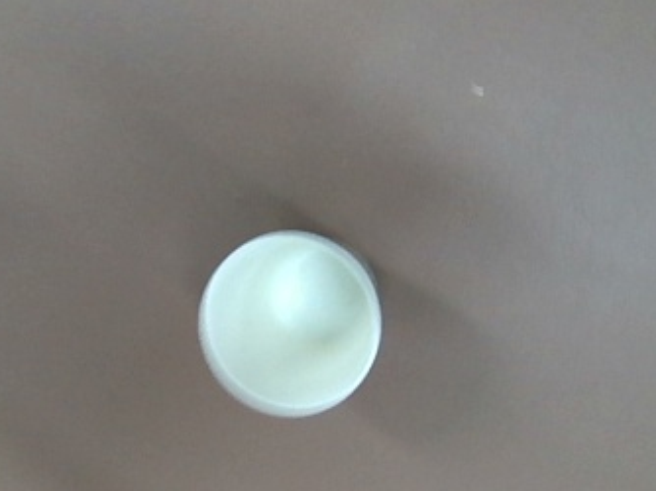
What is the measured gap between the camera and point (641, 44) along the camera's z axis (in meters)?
0.362

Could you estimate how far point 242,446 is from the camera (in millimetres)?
412

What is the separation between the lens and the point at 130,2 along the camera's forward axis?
401 millimetres

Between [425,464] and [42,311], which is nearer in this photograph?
[425,464]

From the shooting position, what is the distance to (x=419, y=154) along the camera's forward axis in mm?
383

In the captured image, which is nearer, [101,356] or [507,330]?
[507,330]

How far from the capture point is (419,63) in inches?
14.92

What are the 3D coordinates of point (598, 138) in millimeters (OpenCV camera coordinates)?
(126, -50, 369)

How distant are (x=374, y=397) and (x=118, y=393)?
144 millimetres

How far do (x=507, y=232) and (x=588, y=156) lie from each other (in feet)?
0.169

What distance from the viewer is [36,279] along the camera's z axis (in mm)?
424

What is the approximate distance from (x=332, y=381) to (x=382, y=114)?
5.45 inches

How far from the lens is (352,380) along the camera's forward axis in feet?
1.056

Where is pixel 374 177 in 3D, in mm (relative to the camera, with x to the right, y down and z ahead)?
(23, -34, 388)

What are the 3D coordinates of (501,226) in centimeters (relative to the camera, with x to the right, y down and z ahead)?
(8.4, -0.9, 38.0)

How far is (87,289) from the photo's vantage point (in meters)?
0.420

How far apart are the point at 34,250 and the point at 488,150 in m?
0.254

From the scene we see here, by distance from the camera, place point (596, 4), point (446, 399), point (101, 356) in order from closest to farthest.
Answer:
point (596, 4), point (446, 399), point (101, 356)

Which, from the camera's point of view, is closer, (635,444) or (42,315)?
(635,444)

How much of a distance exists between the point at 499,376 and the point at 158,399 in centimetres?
18.4

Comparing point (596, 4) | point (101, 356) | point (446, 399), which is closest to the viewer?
point (596, 4)

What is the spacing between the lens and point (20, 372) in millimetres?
431

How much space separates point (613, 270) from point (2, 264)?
0.329 metres
